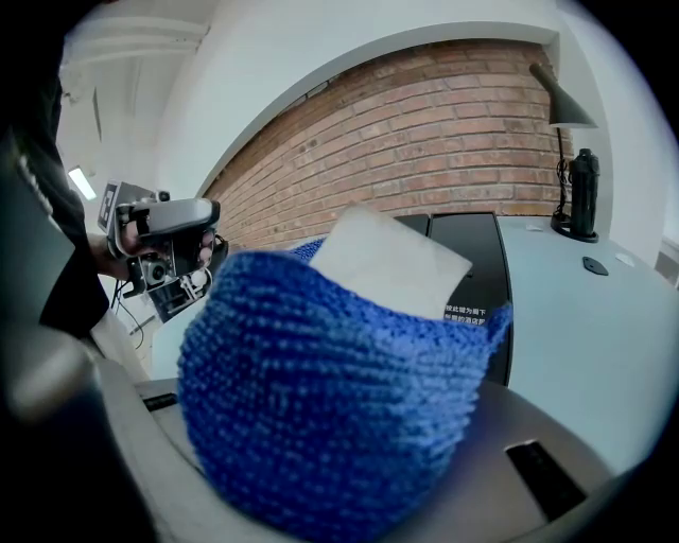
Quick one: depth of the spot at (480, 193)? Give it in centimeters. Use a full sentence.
The spot at (480, 193) appears at a camera distance of 42.7 centimeters.
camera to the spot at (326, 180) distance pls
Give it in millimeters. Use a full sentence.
In camera coordinates, the spot at (326, 180) has a depth of 694 millimeters.
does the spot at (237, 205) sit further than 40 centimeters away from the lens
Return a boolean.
true
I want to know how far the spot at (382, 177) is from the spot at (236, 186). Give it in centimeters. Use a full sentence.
The estimated distance from the spot at (236, 186) to the spot at (382, 177) is 108.8 centimeters.
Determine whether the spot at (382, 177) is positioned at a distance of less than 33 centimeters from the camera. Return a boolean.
false
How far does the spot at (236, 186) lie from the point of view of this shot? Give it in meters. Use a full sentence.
Seen from the camera, the spot at (236, 186) lies at a depth of 1.017 meters.
